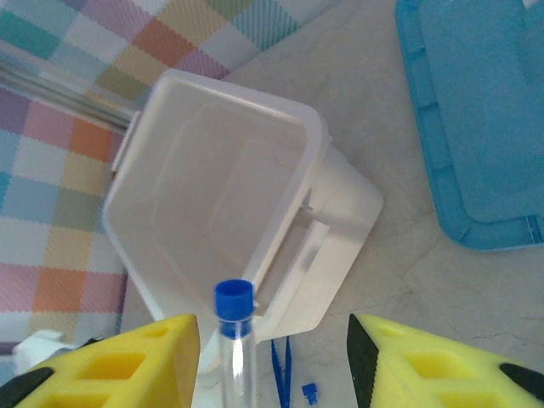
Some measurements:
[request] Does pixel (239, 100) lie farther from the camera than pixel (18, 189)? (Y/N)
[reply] N
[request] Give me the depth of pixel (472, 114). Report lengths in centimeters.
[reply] 32.7
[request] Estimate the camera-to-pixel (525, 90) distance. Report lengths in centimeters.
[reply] 30.0
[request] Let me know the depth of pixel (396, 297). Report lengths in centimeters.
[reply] 34.0
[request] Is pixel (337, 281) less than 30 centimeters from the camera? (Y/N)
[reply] N
